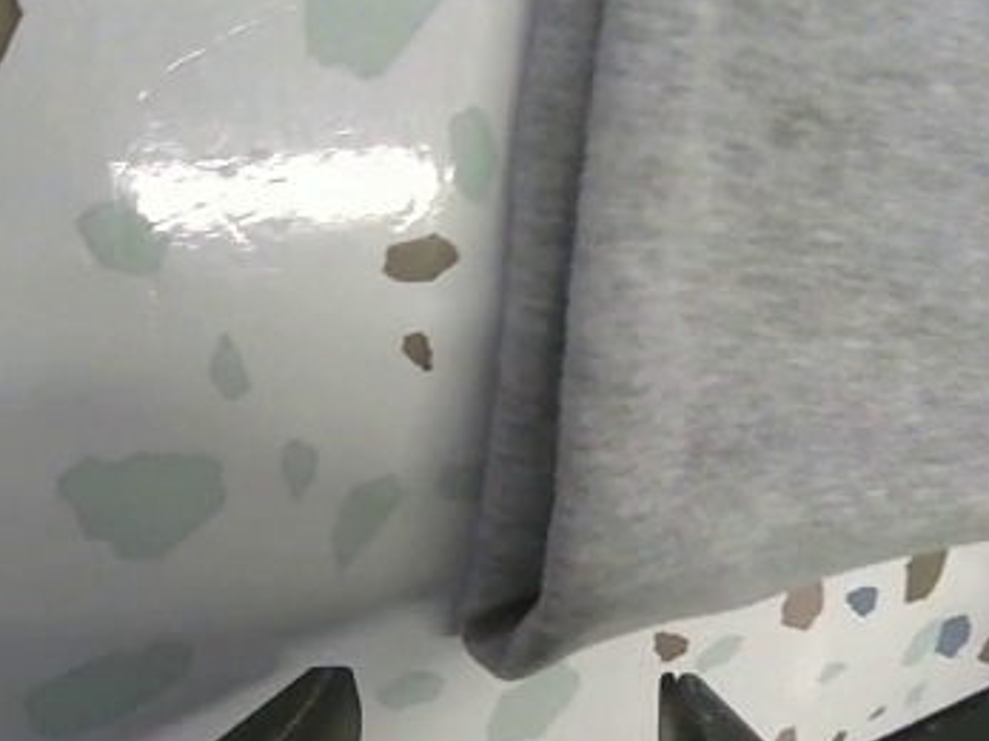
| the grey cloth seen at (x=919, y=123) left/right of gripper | right |
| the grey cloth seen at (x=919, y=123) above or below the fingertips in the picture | above |
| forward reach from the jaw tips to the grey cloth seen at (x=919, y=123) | 8 centimetres |
